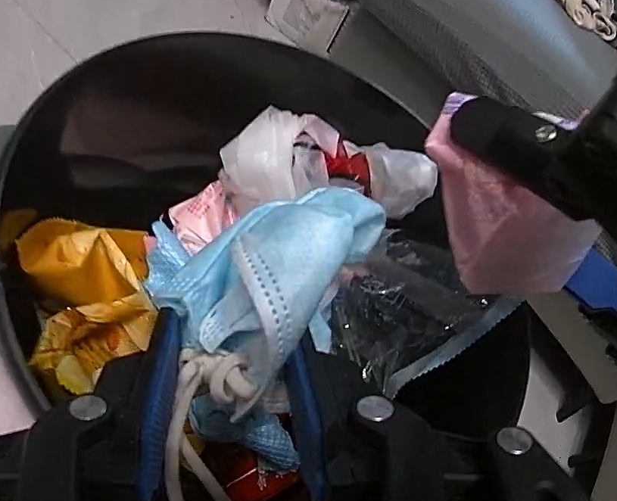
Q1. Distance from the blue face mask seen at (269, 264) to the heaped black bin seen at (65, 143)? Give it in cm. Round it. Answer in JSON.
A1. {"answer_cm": 11}

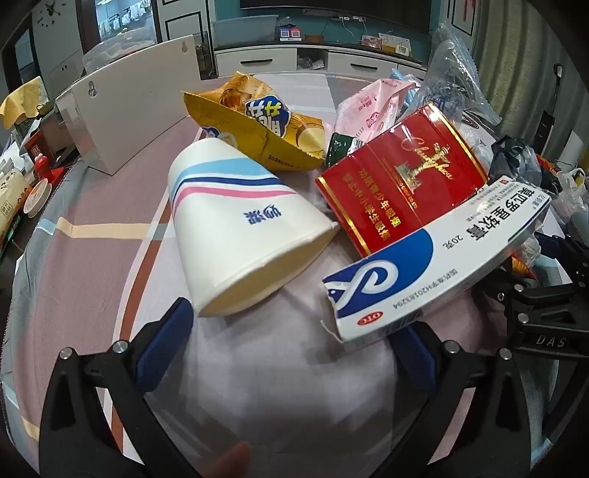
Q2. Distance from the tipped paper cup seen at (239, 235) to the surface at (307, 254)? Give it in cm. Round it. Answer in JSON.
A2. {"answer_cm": 4}

